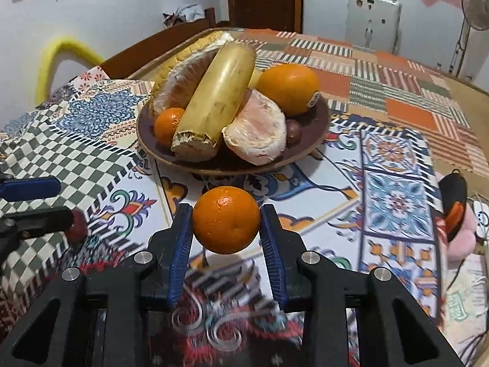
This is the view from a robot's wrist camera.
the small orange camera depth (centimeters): 11
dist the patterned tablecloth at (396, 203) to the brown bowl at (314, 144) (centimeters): 9
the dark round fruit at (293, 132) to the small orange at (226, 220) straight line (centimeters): 12
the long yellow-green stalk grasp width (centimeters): 4
